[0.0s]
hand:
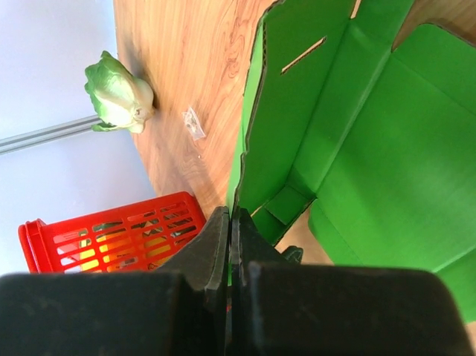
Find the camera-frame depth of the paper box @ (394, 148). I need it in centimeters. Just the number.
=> 15.1
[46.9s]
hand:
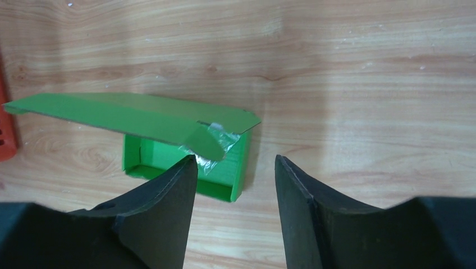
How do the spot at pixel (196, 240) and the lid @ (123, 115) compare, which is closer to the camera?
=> lid @ (123, 115)
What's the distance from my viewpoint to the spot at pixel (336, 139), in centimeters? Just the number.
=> 20.6
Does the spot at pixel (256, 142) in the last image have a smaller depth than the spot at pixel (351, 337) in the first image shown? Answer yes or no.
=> no
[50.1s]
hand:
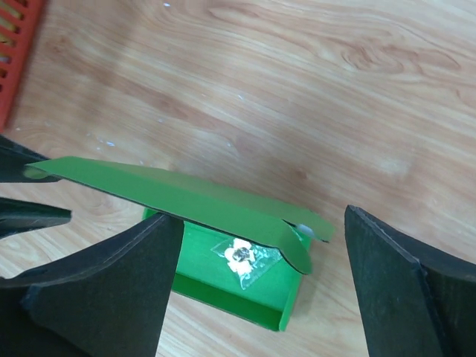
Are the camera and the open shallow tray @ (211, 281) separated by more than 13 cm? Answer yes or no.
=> yes
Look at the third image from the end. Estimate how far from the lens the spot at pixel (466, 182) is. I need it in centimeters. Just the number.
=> 12.7
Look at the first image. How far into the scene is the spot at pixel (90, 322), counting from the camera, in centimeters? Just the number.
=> 3.0
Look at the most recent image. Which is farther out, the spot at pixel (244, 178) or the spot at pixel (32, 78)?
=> spot at pixel (32, 78)
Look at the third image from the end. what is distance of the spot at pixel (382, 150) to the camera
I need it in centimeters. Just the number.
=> 15.7
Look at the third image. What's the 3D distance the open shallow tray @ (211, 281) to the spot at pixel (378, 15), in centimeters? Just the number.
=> 24.0
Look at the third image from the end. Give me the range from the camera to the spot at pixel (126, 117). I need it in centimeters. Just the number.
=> 49.2
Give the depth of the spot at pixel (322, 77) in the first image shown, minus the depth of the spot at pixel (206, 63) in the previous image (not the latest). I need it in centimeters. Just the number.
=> -7.9
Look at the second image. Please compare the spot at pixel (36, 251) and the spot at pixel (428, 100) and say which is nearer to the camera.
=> spot at pixel (36, 251)
